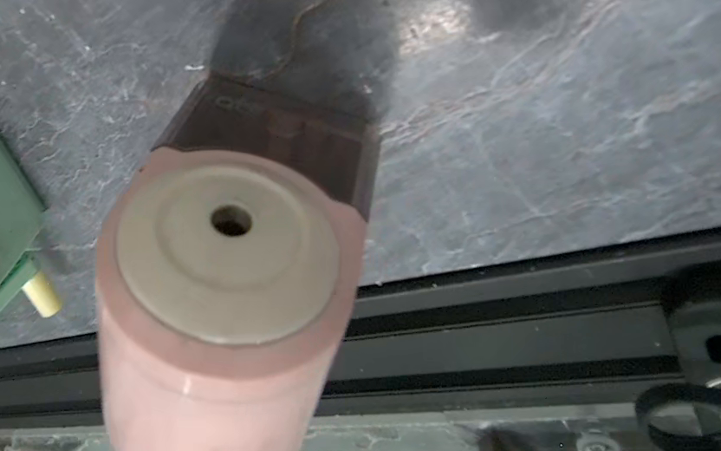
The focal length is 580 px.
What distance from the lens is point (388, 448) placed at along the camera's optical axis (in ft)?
0.873

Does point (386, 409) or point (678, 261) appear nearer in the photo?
point (678, 261)

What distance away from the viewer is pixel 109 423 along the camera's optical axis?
13.3 centimetres

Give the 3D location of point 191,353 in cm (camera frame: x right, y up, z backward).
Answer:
(-3.1, -2.2, -10.6)

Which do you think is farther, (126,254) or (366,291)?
(366,291)

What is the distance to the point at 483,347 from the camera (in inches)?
8.72

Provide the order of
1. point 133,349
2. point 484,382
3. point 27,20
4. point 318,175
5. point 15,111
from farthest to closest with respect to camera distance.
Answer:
1. point 484,382
2. point 15,111
3. point 27,20
4. point 318,175
5. point 133,349

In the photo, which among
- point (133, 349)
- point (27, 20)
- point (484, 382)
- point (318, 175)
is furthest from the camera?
point (484, 382)

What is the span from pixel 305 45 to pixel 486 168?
0.200 ft

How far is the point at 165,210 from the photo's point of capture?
118mm

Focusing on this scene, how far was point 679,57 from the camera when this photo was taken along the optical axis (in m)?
0.152

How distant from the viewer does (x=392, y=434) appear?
10.16 inches

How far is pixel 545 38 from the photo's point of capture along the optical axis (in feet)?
0.499

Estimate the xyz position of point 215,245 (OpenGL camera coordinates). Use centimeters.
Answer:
(-2.9, -0.4, -11.4)

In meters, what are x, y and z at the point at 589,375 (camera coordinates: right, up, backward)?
(0.070, -0.043, -0.222)

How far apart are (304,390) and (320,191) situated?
41 millimetres

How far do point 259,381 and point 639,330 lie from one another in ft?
0.452

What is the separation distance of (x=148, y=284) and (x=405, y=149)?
93mm

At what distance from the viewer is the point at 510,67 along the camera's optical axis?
15.8 centimetres

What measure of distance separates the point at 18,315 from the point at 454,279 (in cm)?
20.8

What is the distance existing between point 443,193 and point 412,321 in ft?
0.178

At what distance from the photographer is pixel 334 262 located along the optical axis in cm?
12.5

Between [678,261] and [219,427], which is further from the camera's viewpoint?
[678,261]
